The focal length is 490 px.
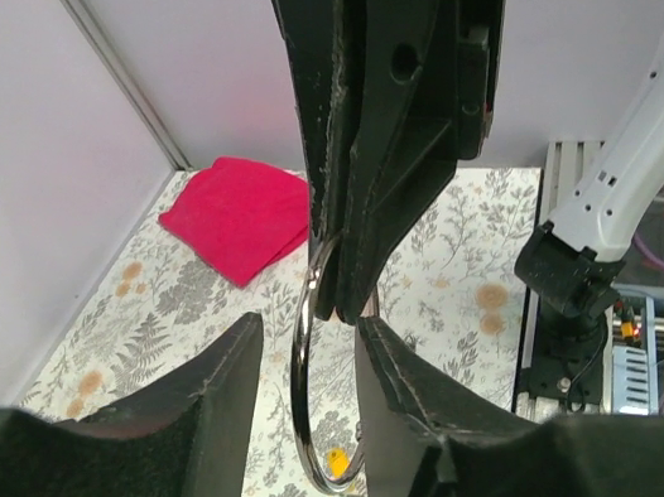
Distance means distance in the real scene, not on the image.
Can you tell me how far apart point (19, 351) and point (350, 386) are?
1.828ft

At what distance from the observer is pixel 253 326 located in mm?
128

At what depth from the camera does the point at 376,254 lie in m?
0.17

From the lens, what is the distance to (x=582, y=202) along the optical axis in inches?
17.80

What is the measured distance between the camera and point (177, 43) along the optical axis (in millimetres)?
833

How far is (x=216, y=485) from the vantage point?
85mm

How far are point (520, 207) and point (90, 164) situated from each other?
28.74 inches

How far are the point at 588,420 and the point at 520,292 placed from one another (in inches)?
24.57

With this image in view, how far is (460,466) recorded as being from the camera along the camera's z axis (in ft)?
0.15

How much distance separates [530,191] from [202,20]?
1.876ft

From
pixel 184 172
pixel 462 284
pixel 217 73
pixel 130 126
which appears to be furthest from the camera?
pixel 184 172

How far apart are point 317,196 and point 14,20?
0.82m

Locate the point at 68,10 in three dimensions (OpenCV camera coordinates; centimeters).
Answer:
(-44.2, -39.9, 81.3)

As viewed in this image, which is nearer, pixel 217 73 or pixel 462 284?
pixel 462 284

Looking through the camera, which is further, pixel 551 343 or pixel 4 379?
pixel 4 379

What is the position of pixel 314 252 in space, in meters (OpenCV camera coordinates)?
(-0.005, 0.001, 0.155)

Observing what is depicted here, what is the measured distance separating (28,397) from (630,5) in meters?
0.99

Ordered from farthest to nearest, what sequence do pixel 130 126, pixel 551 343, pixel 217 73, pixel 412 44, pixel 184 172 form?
pixel 184 172
pixel 130 126
pixel 217 73
pixel 551 343
pixel 412 44

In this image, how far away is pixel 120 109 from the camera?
92.5 centimetres

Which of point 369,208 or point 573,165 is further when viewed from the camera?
point 573,165

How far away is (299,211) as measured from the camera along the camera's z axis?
2.658 ft

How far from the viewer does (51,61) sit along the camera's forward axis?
0.79 m

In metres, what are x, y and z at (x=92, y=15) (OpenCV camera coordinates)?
(-0.411, -0.400, 0.834)
